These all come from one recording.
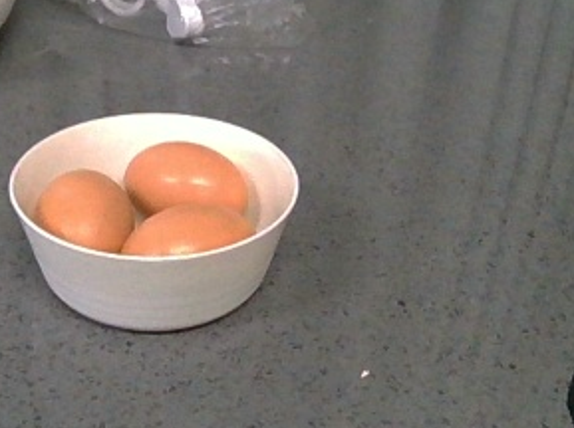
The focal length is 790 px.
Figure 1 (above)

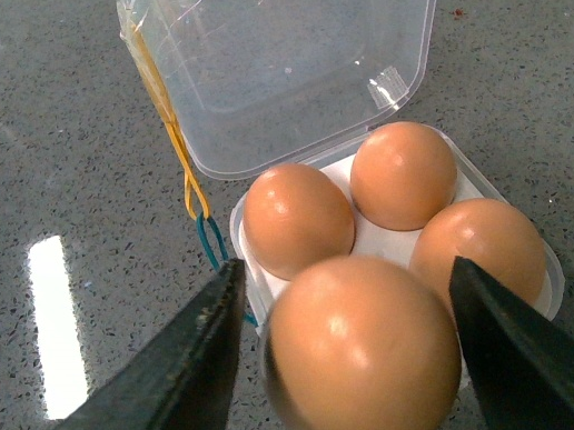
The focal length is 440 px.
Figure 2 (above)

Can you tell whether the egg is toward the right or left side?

right

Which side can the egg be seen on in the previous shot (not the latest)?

left

